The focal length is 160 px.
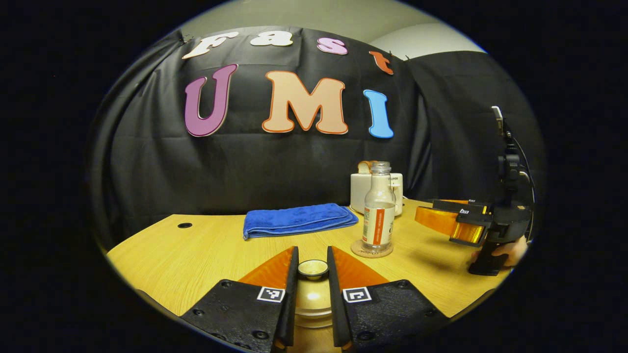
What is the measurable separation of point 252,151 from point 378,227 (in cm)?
48.7

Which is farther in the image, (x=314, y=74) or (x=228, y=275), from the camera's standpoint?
(x=314, y=74)

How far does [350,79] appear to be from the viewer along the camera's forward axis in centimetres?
60.6

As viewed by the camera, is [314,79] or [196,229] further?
[314,79]

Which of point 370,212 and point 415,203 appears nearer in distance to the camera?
point 370,212

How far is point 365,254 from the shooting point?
0.813 feet

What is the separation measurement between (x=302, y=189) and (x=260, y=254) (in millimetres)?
358

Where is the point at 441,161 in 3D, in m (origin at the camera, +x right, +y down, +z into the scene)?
(0.690, -0.109, 0.626)

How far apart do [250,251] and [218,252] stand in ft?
0.242

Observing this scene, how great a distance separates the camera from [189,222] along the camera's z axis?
1.295ft

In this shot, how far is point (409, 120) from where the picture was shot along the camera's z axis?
0.702 meters

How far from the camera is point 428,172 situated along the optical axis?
0.737 meters

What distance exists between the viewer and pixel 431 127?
2.246 ft

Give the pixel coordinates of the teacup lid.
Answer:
[313,268]

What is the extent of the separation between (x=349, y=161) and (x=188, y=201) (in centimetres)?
68.9

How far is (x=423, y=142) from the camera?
0.704 metres

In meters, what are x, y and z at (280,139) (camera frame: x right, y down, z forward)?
(-0.116, -0.164, 0.554)

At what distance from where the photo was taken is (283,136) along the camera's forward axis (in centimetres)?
55.5
